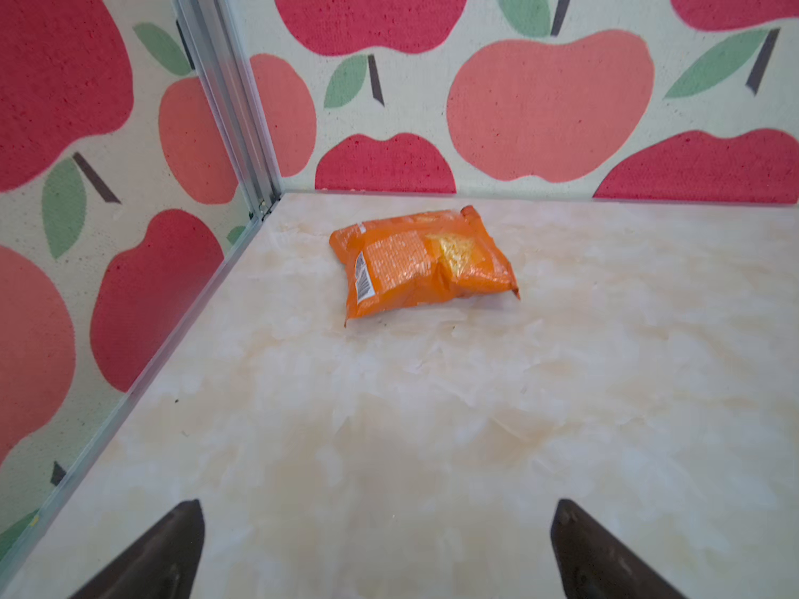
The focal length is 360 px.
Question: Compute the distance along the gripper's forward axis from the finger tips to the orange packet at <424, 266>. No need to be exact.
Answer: 0.18 m

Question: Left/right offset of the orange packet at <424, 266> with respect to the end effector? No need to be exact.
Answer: Right: 0.04 m

